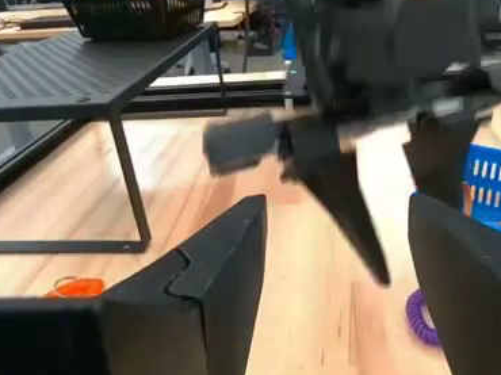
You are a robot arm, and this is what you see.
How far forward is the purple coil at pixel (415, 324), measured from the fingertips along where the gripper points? That'd be 13.0 cm.
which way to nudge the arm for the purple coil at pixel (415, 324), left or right That's right.
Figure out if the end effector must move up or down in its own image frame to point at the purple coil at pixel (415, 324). Down, in its own frame.
